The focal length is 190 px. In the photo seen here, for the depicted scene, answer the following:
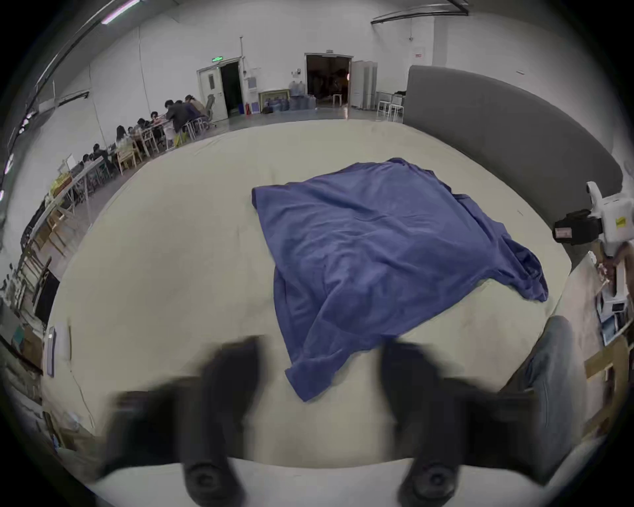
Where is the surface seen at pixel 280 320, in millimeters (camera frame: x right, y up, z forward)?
(-48, -86, 231)

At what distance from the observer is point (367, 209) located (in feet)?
1.163

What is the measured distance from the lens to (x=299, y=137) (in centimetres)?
74.9

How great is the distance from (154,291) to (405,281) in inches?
16.68

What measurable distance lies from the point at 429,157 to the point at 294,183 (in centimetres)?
61.5

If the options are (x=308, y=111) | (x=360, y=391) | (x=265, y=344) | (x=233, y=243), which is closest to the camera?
(x=360, y=391)

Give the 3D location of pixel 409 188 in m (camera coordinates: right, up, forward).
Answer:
(0.227, 0.163, 0.412)

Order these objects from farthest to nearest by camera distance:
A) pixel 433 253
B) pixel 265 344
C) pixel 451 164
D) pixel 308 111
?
1. pixel 308 111
2. pixel 451 164
3. pixel 433 253
4. pixel 265 344

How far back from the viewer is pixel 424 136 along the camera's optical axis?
35.57 inches

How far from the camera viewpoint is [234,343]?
211 millimetres

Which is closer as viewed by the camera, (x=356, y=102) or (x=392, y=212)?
(x=392, y=212)

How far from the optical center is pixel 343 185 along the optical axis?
1.361 ft

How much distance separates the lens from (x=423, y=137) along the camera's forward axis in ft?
2.881

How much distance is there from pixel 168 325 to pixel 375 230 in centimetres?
37.8

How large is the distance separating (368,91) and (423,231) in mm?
6876

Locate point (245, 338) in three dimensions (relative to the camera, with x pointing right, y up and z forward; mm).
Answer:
(-93, -109, 216)

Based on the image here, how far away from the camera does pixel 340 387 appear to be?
0.592 feet

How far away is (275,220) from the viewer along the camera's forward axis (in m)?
0.344

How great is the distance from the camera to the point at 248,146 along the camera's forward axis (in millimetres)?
707

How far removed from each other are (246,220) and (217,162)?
438mm

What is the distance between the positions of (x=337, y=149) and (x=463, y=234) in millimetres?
526

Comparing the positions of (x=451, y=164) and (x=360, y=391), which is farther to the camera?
(x=451, y=164)

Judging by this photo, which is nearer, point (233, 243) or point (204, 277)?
point (204, 277)
